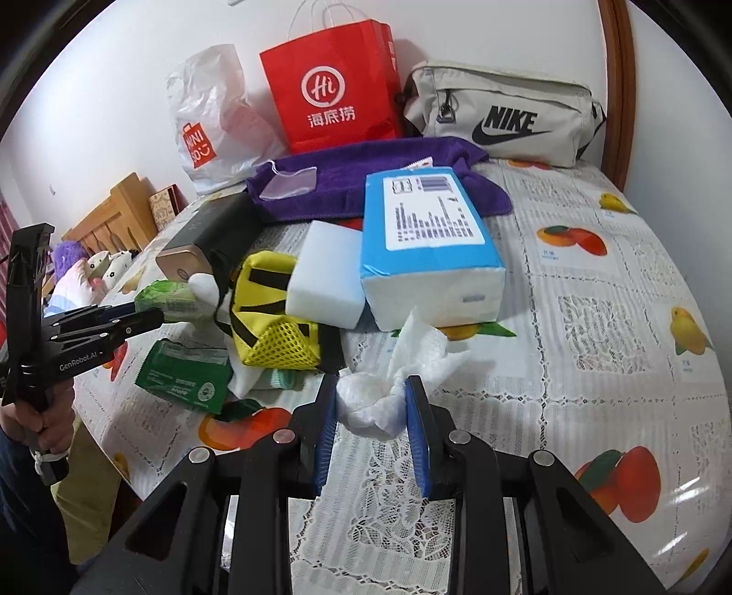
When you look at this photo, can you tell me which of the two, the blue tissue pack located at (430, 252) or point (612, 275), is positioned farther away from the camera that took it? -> Point (612, 275)
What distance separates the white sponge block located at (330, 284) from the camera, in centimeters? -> 17.8 cm
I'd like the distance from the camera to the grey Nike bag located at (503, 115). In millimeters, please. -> 340 mm
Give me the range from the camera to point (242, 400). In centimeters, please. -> 18.5 cm
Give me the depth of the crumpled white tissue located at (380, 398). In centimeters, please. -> 11.3 cm
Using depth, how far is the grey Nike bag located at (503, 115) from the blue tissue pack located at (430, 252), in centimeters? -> 38.0 cm
